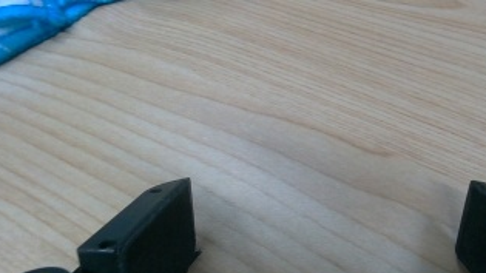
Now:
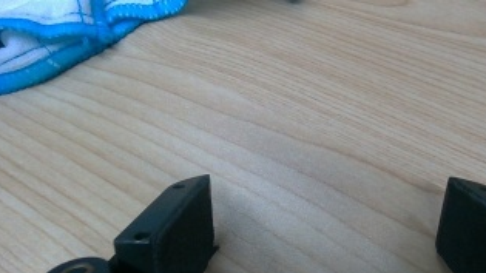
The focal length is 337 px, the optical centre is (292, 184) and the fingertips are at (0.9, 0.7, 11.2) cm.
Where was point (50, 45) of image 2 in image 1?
out of view
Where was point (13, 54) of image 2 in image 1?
out of view
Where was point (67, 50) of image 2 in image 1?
[17, 33]
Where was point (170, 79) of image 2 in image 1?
[125, 60]
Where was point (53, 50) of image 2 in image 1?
[2, 33]
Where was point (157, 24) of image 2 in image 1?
[111, 6]
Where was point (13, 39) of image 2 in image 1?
out of view
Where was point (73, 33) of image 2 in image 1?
[20, 15]
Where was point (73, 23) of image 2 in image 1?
[20, 6]
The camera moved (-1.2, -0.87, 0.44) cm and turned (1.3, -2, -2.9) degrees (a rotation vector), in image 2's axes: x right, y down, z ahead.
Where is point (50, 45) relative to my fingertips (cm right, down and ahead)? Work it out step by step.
In image 1: out of view, so can't triangulate
Estimated depth ≈ 13.5 cm
Right of the camera ≈ -9.8 cm
Down from the camera ≈ -5.7 cm
From the fingertips = (right, down, depth) - fingertips = (-9.8, -5.7, 13.5) - (0.9, 0.7, 11.2) = (-10.7, -6.4, 2.3) cm
Between the fingers? no
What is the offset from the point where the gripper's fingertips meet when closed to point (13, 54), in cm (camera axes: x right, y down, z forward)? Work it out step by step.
In image 1: out of view, so can't triangulate
Estimated depth ≈ 13.5 cm
Right of the camera ≈ -11.3 cm
Down from the camera ≈ -5.3 cm
From the fingertips = (right, down, depth) - fingertips = (-11.3, -5.3, 13.5) - (0.9, 0.7, 11.2) = (-12.2, -6.0, 2.3) cm
Between the fingers? no
